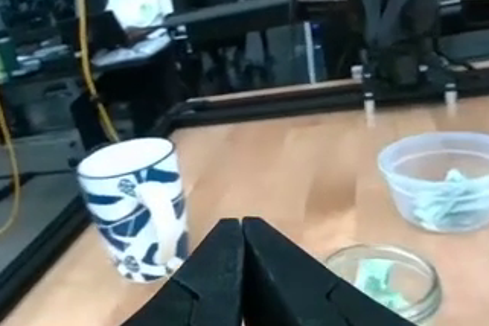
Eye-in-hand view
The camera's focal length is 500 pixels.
<question>Tell me the width of the mug in the real world.</question>
<answer>My estimate is 0.076 metres.</answer>
<question>I want to know how far the mug is from the camera.</question>
<answer>It's 0.376 metres away.</answer>
<question>What is the real-world size of the mug at its longest?</question>
<answer>I make the mug about 0.124 metres.</answer>
